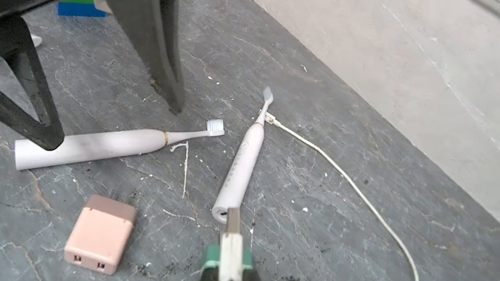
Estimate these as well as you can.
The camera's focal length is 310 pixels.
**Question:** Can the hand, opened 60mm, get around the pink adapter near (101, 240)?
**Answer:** Yep

